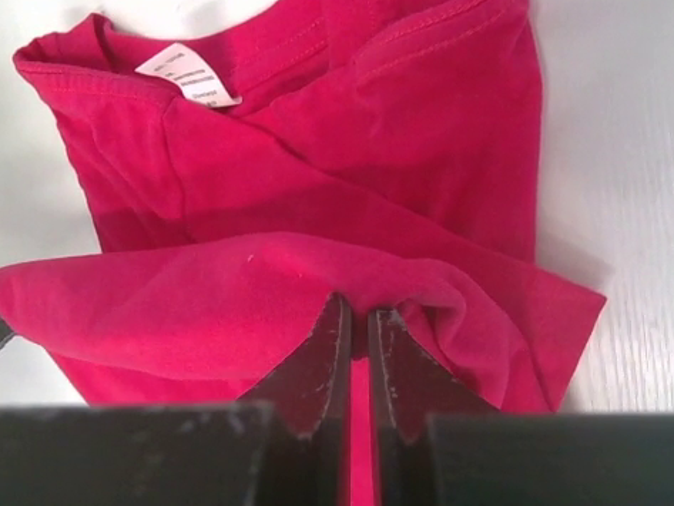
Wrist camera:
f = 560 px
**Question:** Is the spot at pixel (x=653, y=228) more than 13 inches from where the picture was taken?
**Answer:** no

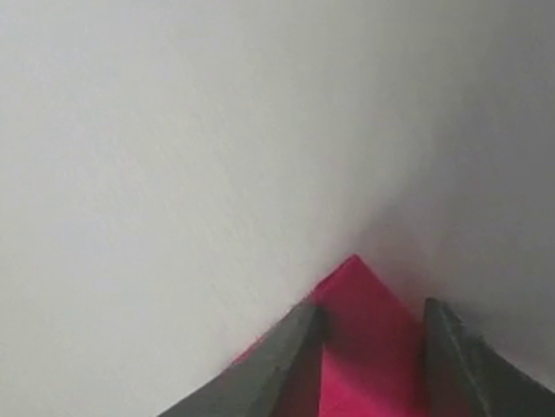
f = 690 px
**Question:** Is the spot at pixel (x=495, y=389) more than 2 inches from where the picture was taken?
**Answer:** yes

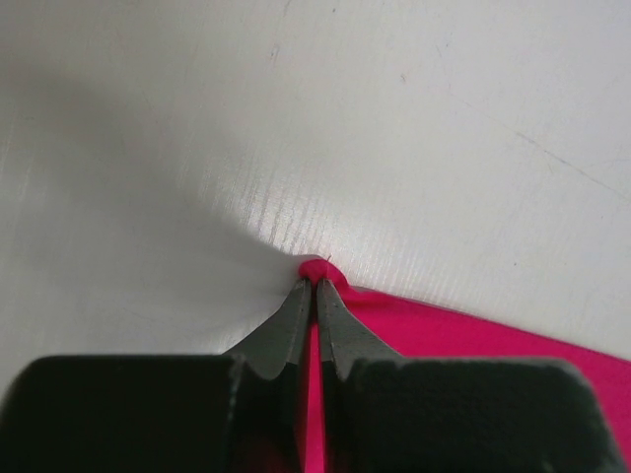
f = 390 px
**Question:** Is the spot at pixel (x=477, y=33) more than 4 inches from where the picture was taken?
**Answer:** yes

